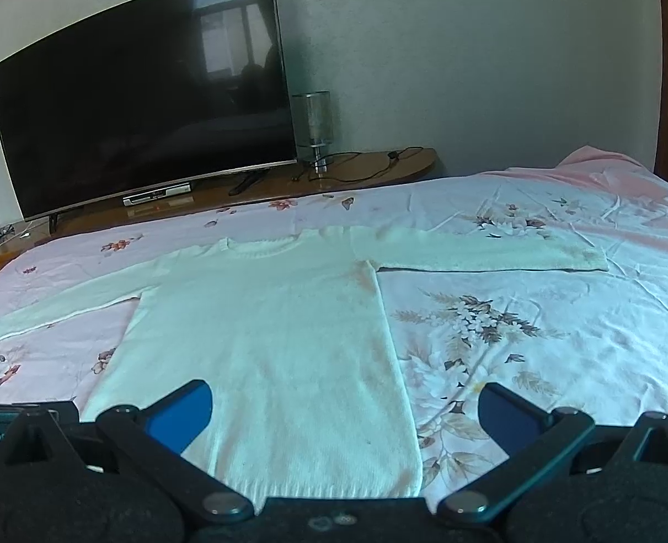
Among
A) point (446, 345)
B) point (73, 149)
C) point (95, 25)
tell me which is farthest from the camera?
point (73, 149)

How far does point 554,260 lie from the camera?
586 mm

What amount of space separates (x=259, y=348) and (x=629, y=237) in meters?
0.66

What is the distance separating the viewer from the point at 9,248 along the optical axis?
1.32 meters

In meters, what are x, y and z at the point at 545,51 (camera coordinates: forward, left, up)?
(1.388, -0.879, 0.942)

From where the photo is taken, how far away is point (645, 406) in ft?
1.02

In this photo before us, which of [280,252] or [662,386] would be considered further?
[280,252]

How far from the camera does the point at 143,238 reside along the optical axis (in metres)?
0.86

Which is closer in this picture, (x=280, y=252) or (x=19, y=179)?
(x=280, y=252)

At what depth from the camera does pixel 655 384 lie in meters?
0.33

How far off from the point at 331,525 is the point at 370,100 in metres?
1.61

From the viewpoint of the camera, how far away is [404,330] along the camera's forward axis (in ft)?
1.60

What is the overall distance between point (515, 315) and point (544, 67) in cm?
146.9

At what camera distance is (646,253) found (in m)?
0.56

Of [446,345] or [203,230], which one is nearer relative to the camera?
[446,345]

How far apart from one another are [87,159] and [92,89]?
10.32 inches

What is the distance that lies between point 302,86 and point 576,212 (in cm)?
111.8

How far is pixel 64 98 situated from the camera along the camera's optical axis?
3.806 ft

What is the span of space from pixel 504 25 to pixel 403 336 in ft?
4.97

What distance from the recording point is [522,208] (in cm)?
77.6

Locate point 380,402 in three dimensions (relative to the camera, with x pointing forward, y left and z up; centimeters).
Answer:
(38.4, -4.5, -12.7)

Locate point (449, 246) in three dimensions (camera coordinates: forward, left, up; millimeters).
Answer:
(663, -190, 42)

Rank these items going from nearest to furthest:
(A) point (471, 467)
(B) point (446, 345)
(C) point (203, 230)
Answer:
(A) point (471, 467), (B) point (446, 345), (C) point (203, 230)
